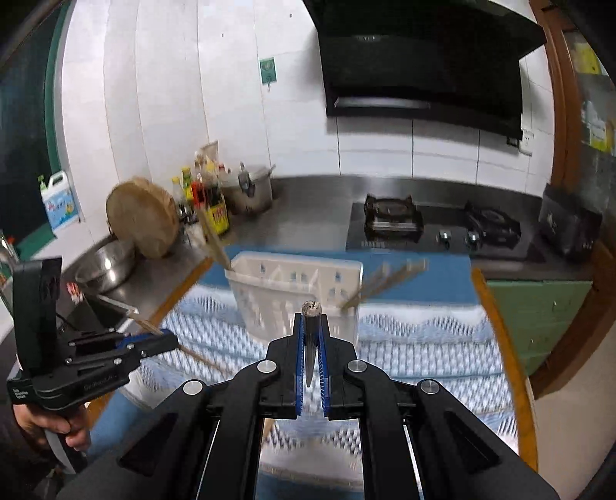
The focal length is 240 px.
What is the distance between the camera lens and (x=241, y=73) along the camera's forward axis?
0.821m

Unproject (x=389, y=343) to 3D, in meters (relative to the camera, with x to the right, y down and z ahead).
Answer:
(0.138, 0.137, 0.366)

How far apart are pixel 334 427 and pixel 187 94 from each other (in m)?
1.294

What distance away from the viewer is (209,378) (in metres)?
0.336

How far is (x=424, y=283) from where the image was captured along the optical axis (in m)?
0.472

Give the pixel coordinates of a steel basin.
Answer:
(104, 265)

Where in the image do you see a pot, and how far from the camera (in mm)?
[250,192], 809 mm

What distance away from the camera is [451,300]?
423mm

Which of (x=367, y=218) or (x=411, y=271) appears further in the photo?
(x=367, y=218)

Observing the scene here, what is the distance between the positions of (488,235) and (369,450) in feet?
2.963

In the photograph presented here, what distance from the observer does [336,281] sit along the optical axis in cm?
34.3

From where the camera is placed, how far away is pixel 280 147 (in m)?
1.005

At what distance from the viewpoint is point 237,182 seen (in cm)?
88.7

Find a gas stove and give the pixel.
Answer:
(435, 227)

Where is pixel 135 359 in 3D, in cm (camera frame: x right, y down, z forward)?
(-13.9, 7.9, 14.3)

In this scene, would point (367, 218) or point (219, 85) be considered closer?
point (367, 218)

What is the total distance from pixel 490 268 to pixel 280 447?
0.675 metres

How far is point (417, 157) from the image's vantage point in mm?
885

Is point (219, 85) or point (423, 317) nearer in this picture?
point (423, 317)

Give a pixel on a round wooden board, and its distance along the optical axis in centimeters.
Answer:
(143, 219), 67.5 centimeters

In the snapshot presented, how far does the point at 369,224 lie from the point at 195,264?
59.5 cm
